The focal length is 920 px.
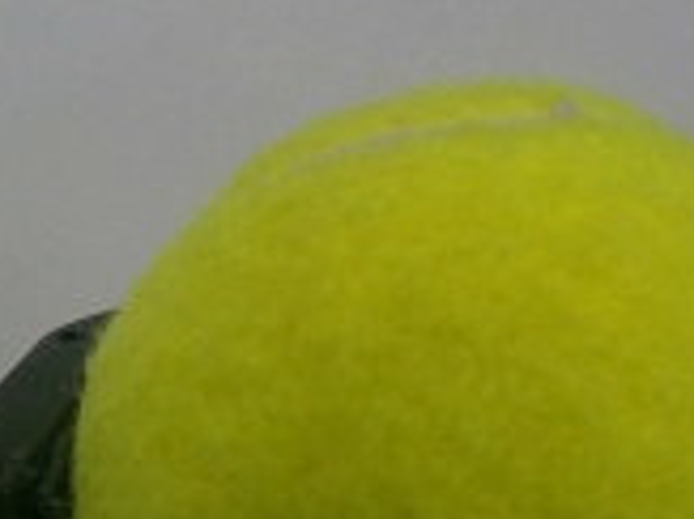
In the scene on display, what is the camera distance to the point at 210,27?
0.728ft

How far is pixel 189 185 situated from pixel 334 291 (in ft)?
0.487

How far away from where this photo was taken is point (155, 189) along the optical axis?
0.659ft

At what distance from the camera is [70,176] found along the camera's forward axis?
19.8cm

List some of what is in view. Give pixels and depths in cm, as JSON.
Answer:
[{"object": "ball", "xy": [504, 487], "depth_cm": 5.5}]

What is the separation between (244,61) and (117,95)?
3.1cm

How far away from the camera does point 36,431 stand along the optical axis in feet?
0.254

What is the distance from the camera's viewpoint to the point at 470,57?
23.5cm

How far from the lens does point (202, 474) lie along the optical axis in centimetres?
6.0

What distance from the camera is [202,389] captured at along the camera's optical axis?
61 mm

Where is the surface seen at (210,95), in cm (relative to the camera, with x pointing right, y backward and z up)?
(-3.1, -21.4, 3.7)

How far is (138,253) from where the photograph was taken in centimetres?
19.4

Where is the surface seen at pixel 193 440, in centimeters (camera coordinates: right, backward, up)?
(-1.0, -6.1, -1.2)
